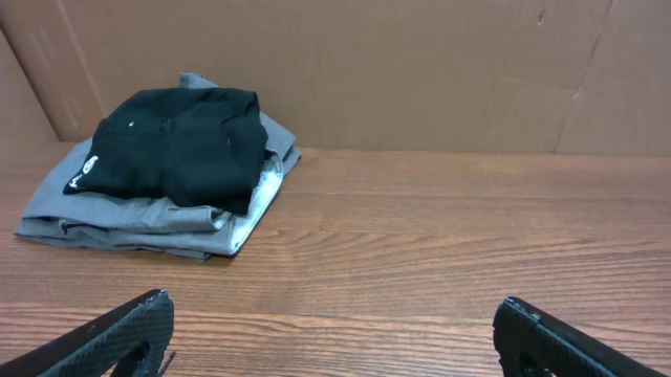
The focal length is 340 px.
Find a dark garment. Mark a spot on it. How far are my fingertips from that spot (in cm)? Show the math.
Where the fingertips would meet: at (333, 309), depth: about 9.5 cm
Dark garment: at (178, 148), depth: about 37.6 cm
Forward = object depth - fingertip depth = 37.6 - 9.5 = 28.1 cm
Right of the fingertips: about -17.4 cm
Down from the fingertips: about -7.9 cm
Total distance = sqrt(forward^2 + right^2 + down^2) = sqrt(28.1^2 + (-17.4)^2 + (-7.9)^2) = 34.0 cm
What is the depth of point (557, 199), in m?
0.474
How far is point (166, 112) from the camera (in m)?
0.428
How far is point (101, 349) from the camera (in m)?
0.067
